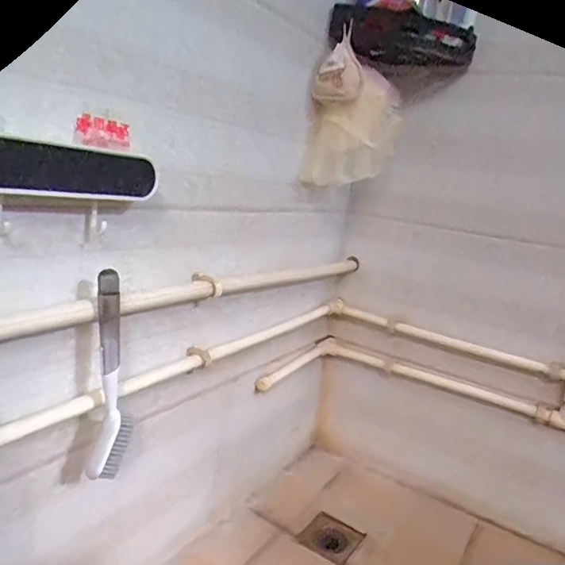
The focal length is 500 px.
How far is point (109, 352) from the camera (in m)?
0.55
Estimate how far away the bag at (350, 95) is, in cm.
89.5
